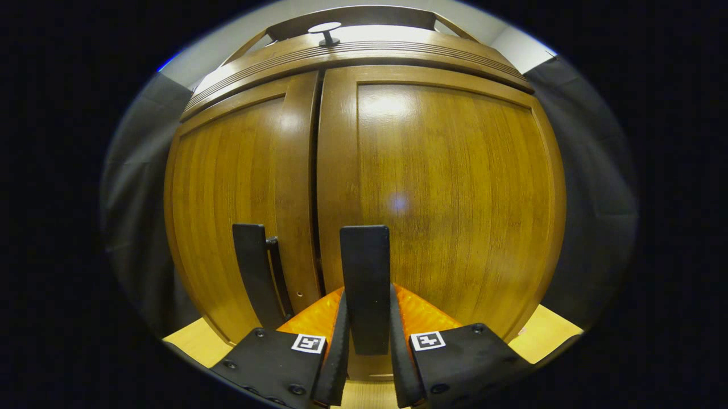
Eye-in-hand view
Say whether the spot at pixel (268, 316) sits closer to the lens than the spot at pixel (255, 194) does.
Yes.
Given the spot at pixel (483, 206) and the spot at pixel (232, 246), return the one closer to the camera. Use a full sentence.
Of the spot at pixel (483, 206) and the spot at pixel (232, 246), nearest the camera position is the spot at pixel (483, 206).
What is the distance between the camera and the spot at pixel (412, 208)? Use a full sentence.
The z-distance from the camera to the spot at pixel (412, 208) is 13.8 cm.
